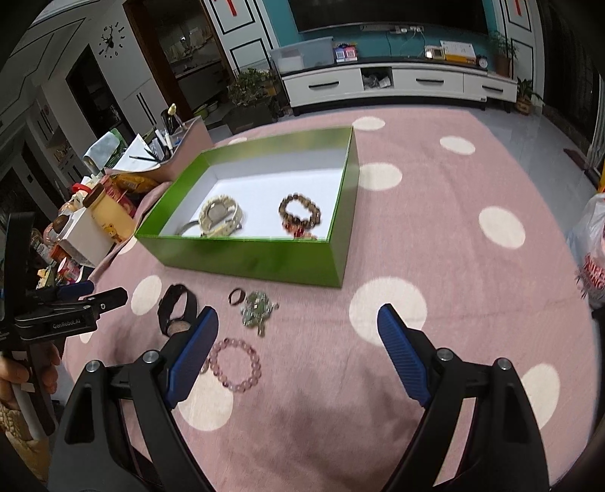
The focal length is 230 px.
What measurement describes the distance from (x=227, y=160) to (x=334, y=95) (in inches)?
61.40

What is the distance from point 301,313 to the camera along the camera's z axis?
216 mm

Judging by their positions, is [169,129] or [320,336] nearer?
[320,336]

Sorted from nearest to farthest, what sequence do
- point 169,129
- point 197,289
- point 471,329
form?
point 471,329
point 197,289
point 169,129

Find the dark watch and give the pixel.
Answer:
(178, 310)

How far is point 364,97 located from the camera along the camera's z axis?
147.3cm

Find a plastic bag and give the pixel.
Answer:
[590,242]

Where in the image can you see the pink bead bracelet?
(236, 363)

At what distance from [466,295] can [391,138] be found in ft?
1.02

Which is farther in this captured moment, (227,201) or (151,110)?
(151,110)

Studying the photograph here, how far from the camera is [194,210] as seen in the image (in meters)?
0.38

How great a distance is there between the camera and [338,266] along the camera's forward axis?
0.648 ft

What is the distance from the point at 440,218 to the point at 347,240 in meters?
0.12

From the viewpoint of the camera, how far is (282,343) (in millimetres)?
202

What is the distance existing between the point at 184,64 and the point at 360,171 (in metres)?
4.18

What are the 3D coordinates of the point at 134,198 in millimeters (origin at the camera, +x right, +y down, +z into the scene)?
(-439, -124, 498)

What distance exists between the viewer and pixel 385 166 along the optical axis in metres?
0.32

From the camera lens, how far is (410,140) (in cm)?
35.6

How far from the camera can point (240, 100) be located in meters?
1.69

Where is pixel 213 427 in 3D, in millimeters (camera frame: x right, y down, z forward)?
(-80, 171, 158)
